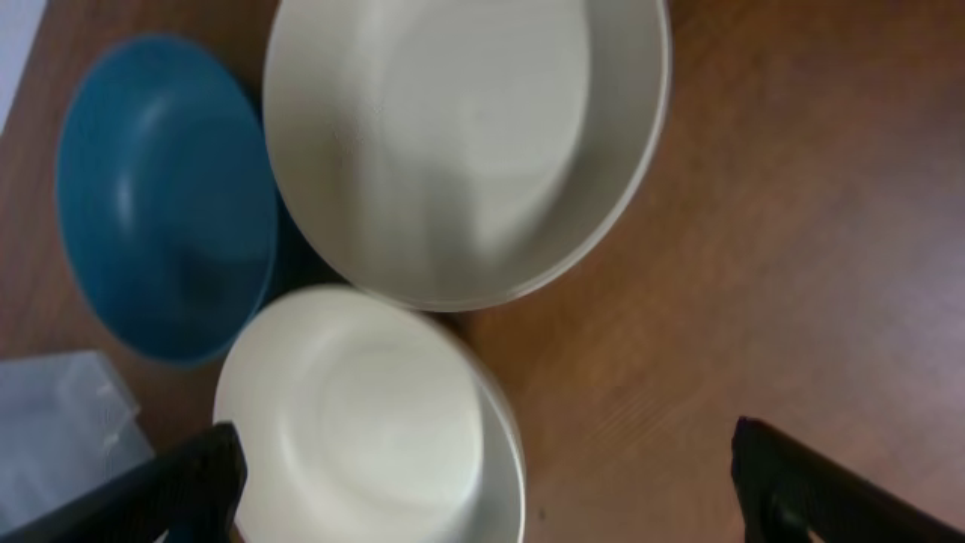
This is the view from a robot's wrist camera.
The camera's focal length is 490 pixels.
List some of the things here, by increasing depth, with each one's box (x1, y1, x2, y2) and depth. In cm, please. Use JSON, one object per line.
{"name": "white bowl", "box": [264, 0, 671, 311], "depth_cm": 27.7}
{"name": "white bowl", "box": [214, 287, 525, 543], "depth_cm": 31.7}
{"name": "blue bowl", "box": [56, 36, 279, 367], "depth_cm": 35.7}
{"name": "clear plastic container", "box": [0, 351, 154, 535], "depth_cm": 42.9}

